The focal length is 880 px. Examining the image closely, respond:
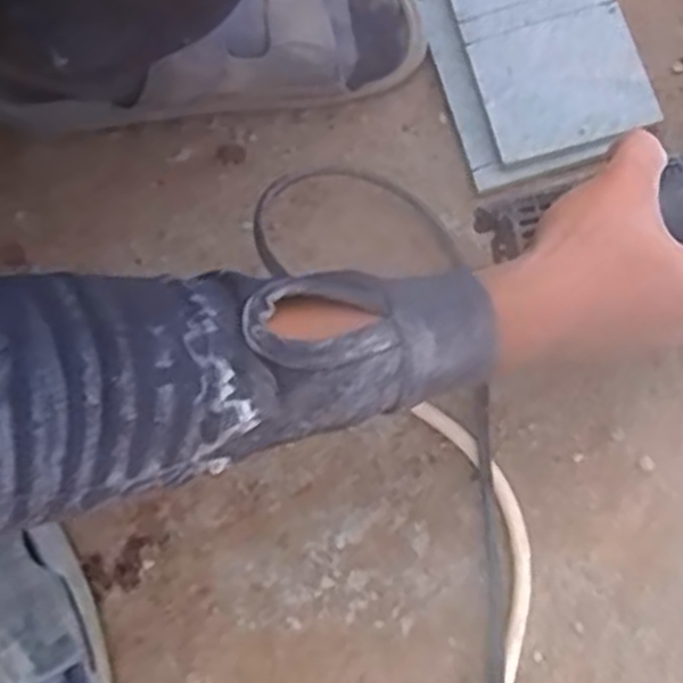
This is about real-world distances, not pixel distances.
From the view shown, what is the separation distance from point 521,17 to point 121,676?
416 mm

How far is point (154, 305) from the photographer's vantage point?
1.049ft

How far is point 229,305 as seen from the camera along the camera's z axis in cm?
32.7

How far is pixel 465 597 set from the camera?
0.481m

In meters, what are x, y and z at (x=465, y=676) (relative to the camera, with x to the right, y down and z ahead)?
(0.066, 0.162, 0.475)

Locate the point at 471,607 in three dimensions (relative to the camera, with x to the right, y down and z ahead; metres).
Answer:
(0.070, 0.131, 0.479)

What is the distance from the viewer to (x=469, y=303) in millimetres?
333

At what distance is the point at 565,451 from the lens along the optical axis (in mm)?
485

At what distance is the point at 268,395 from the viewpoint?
1.043 ft

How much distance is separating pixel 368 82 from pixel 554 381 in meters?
0.212

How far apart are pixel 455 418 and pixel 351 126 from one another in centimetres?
19.1

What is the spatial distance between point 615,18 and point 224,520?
366mm

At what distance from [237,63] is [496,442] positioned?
0.257 metres

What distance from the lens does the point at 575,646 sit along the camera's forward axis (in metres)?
0.468

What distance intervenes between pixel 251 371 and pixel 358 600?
21.9 centimetres

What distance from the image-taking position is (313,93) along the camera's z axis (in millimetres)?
524

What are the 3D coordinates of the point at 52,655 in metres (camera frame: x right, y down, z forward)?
(-0.124, 0.135, 0.471)

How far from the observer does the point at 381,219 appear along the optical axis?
1.728 feet
